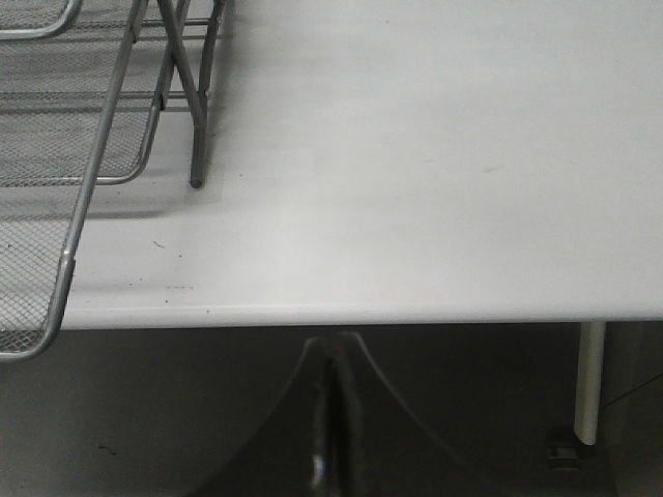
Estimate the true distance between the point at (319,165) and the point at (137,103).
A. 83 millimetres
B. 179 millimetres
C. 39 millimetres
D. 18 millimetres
B.
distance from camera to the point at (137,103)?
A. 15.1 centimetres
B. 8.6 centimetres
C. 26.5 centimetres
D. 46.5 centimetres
D.
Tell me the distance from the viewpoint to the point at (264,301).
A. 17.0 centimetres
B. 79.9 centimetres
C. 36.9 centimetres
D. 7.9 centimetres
C.
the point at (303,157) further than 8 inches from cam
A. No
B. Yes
B.
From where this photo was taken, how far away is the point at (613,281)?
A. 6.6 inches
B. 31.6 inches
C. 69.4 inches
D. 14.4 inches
D.
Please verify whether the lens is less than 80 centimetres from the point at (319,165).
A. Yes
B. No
A.
